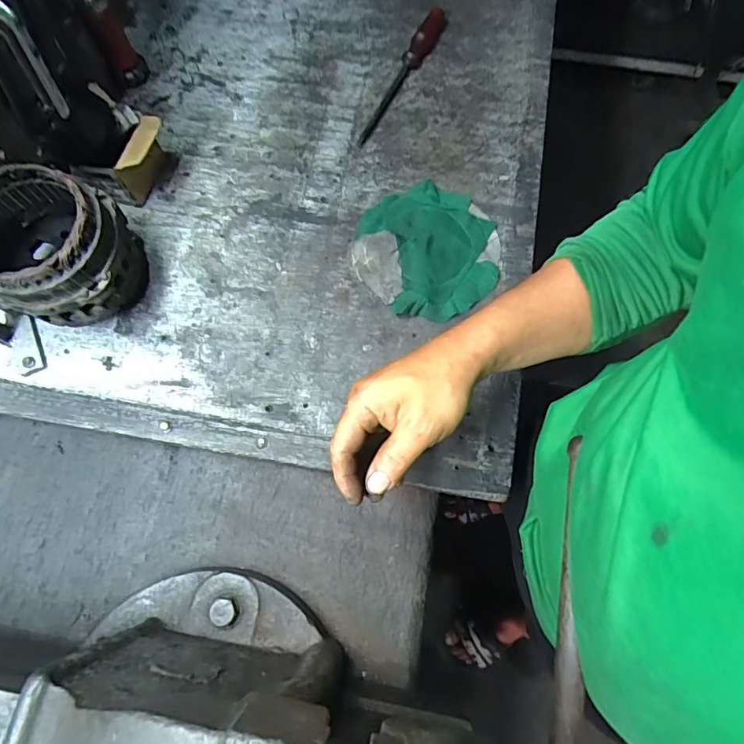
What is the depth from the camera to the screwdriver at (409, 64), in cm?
61.4
